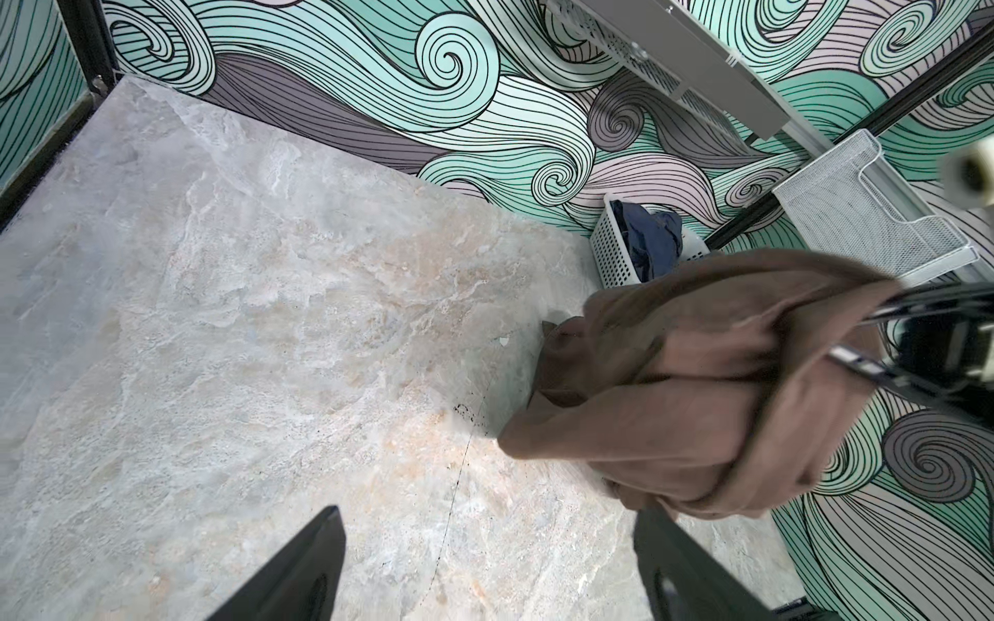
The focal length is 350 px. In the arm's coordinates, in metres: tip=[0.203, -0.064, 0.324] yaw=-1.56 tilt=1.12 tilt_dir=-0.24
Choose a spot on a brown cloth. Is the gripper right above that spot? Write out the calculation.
Brown cloth: pixel (688, 389)
Spot straight below the gripper: (333, 561)
Offset right in the picture ~ 0.181 m
Offset up in the picture ~ 0.087 m
Picture right, in the arm's axes = (cos(yaw), sin(yaw)) = (cos(-1.56), sin(-1.56)) = (0.011, -1.000)
Picture up, in the arm's axes = (-sin(yaw), cos(yaw)) = (1.000, 0.011)
Move = offset right * picture right + offset up * picture up = 0.181 * (0.011, -1.000) + 0.087 * (1.000, 0.011) = (0.089, -0.180) m
Target = tip + move = (0.203, -0.064) + (0.089, -0.180) = (0.292, -0.244) m
Length of the move = sqrt(0.089**2 + (-0.180)**2) = 0.201 m
Lined up (within 0.02 m)? 0.201 >= 0.02, so no
